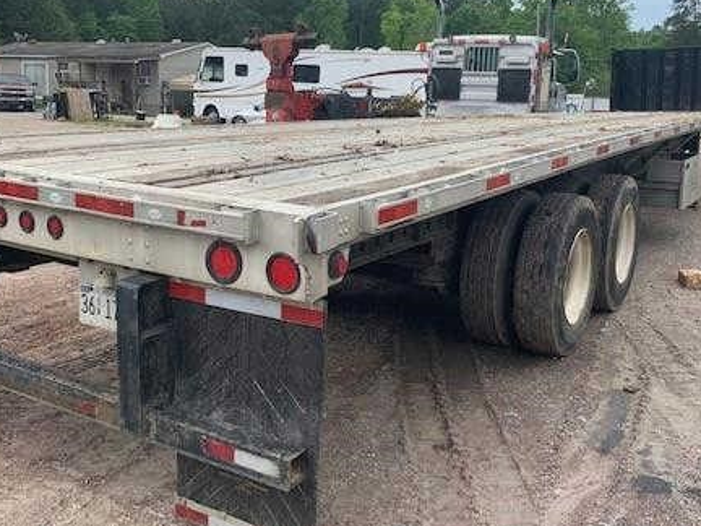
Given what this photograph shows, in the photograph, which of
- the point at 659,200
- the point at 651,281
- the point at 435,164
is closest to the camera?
the point at 435,164

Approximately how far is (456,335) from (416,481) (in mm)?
2208

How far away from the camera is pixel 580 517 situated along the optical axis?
3.55 meters

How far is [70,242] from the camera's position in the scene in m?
3.25

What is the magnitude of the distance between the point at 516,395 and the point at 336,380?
1.10 m

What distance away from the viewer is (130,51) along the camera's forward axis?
47666mm

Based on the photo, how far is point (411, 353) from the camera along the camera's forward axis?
18.2 feet

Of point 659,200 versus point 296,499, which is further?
point 659,200

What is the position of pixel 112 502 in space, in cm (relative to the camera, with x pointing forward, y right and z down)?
(358, -103, 104)

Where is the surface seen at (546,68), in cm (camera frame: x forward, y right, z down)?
(1250, 304, -302)

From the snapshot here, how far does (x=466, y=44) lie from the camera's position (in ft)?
41.2

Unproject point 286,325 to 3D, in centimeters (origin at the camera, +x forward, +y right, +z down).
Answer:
(290, -23, 22)

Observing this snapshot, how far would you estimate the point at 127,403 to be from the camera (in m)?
3.20

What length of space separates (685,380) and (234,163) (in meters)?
3.26

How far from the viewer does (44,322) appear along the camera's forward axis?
581 cm

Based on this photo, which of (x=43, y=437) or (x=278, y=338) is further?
(x=43, y=437)

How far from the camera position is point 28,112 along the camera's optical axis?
128 ft

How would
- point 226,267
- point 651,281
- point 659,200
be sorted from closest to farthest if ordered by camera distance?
point 226,267, point 651,281, point 659,200

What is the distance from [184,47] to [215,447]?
46.7 m

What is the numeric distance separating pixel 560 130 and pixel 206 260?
536 cm

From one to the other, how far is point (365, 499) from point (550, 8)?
11837 millimetres

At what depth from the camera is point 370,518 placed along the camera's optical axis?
350 cm

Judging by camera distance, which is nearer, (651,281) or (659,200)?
(651,281)
